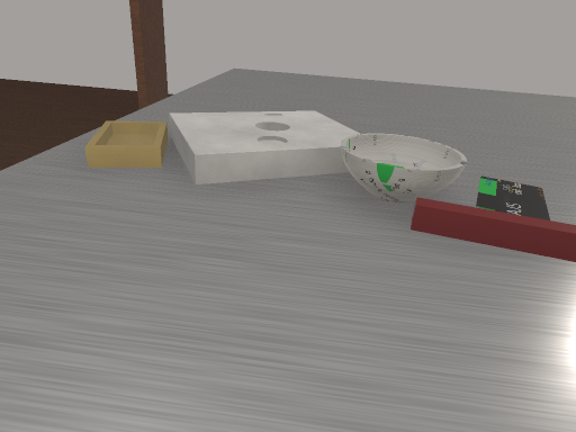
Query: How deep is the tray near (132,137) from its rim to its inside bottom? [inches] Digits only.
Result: 0.5
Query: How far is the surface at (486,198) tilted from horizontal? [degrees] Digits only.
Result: 0
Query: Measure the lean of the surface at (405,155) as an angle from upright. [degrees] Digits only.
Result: 33
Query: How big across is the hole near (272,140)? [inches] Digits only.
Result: 1.1
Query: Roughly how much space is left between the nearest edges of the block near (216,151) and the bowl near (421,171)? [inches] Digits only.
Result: 0.3
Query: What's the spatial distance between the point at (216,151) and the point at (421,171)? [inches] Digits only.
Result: 6.4
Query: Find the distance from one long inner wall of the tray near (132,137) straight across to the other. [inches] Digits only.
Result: 1.9
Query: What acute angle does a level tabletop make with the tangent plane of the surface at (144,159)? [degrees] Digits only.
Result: 90
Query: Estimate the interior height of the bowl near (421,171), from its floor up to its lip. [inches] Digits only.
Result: 1.4
